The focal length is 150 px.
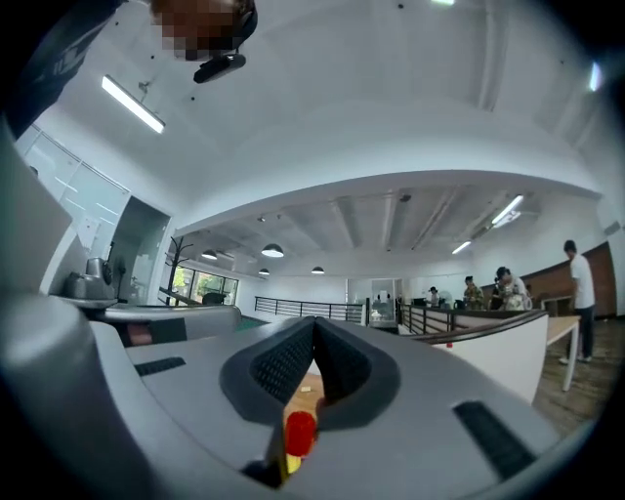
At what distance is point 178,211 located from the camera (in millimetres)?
2287

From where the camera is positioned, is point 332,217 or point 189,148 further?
point 332,217

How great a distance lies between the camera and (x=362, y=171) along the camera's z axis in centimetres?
108.5

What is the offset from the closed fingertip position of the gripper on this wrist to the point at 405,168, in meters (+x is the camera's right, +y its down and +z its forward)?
(0.715, -0.669, 0.849)

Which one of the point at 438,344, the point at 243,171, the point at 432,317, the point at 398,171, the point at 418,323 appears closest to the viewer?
the point at 438,344

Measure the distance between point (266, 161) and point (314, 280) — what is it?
5237 millimetres

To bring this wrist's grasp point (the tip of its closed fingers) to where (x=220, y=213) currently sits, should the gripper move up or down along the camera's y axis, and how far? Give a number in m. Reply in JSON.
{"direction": "up", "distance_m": 0.503}

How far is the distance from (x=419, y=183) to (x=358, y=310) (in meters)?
5.223

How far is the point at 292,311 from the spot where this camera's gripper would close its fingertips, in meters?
6.696

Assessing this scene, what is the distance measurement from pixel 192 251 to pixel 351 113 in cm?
569.7

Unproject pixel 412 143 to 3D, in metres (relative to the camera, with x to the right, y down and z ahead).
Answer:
(0.892, -0.952, 1.024)

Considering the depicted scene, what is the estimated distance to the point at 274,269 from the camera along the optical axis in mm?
6713

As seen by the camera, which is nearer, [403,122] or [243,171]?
[403,122]

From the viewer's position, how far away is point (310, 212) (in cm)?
394.6

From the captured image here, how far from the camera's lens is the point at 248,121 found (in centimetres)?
181.0

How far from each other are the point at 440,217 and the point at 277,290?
21.897ft

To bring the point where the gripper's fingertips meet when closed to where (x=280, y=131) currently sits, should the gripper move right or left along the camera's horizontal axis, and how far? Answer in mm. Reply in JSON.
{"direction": "left", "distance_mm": 490}

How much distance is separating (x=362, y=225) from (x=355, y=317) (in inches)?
136.61

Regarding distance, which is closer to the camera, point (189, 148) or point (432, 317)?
point (189, 148)

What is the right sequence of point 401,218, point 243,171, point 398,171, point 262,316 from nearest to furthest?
1. point 398,171
2. point 243,171
3. point 401,218
4. point 262,316

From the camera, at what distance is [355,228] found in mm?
4564

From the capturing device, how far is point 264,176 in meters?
1.574

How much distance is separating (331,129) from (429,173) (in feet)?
3.951

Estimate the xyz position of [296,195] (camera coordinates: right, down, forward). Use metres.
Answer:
(-0.167, -0.495, 1.347)

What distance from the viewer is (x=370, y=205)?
3.509m

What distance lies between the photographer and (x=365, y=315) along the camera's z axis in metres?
4.891

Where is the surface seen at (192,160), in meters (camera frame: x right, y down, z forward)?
(-2.399, -1.734, 2.181)
